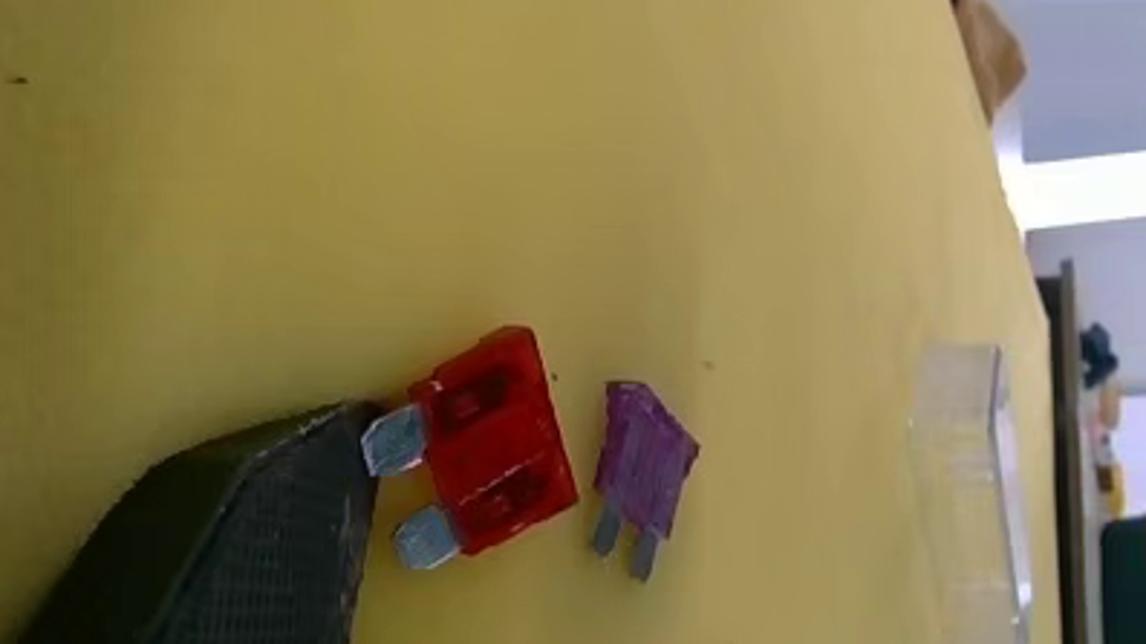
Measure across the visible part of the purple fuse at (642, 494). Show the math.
True size ~ 2.4 cm
Edges: (632, 575), (655, 394)
Size in the image = sqrt((655 - 632)**2 + (575 - 394)**2) = 182 px
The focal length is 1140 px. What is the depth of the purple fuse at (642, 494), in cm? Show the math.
Distance from the camera = focal length * true size / size in the image = 1140 * 2.4 / 182 = 15.0 cm
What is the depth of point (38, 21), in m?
0.080
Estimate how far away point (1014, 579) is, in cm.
34.3
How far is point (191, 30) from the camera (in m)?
0.093
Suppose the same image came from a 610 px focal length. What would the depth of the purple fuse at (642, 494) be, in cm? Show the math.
Distance from the camera = focal length * true size / size in the image = 610 * 2.4 / 182 = 8.0 cm
